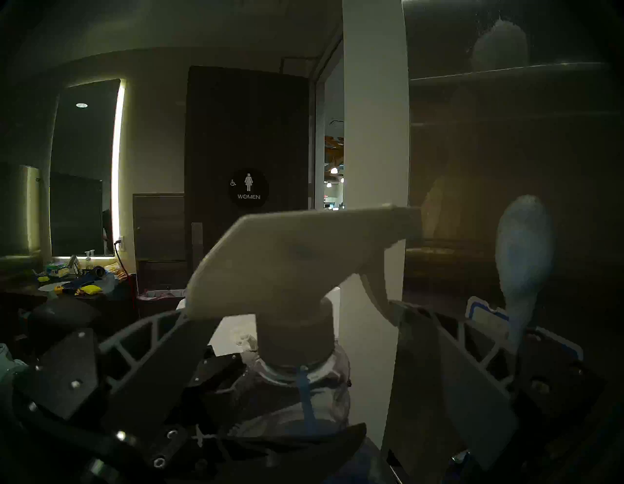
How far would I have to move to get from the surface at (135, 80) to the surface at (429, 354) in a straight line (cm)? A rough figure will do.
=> 245
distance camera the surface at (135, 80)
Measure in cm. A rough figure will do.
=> 158
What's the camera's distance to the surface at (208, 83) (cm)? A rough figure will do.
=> 155
